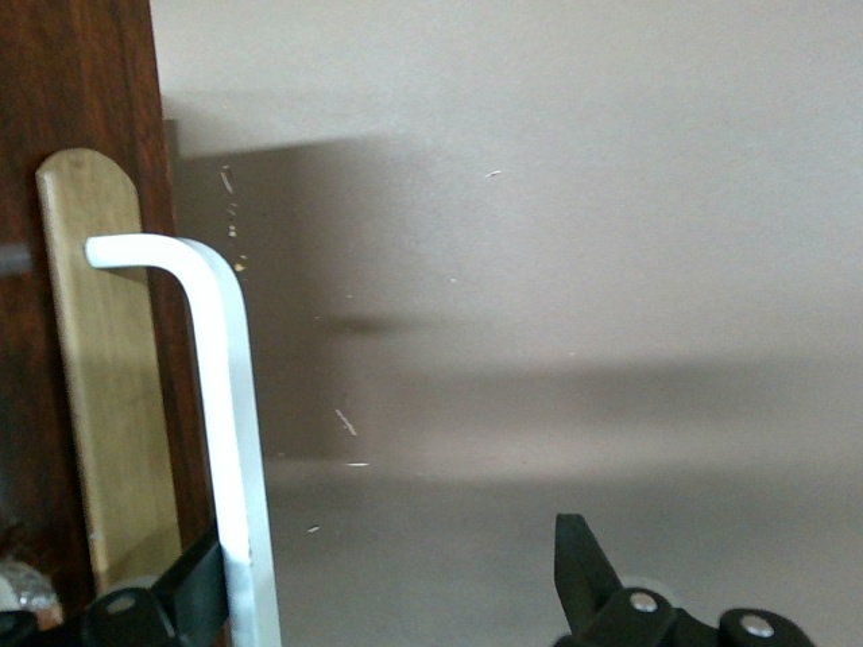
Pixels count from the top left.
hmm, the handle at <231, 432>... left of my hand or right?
left
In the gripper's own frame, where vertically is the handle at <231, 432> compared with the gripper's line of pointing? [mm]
up: 41 mm
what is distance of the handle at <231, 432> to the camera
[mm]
roughly 123 mm
